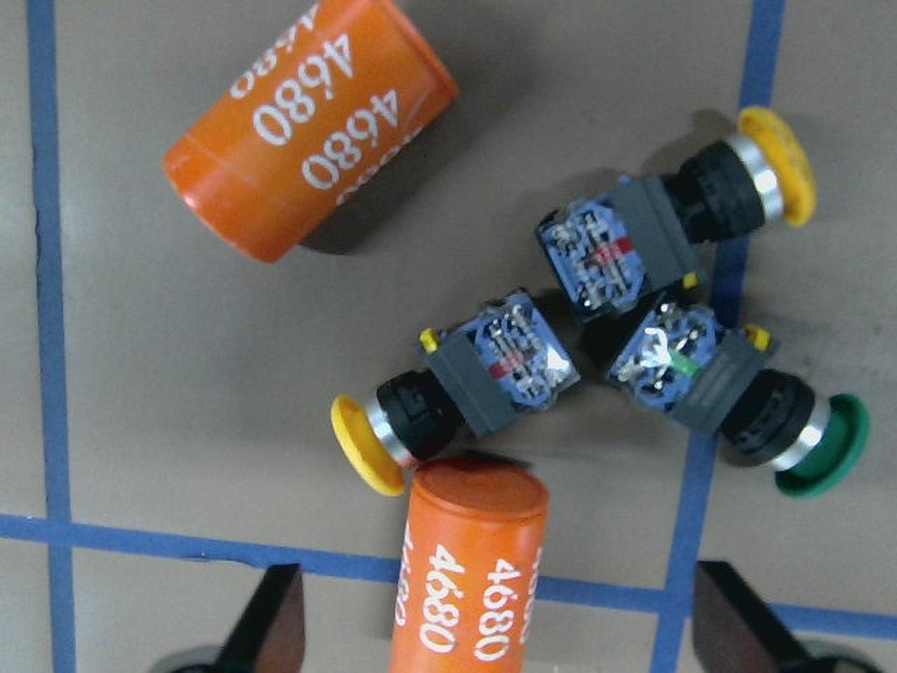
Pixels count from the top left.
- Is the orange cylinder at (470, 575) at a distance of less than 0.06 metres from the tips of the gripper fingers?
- Yes.
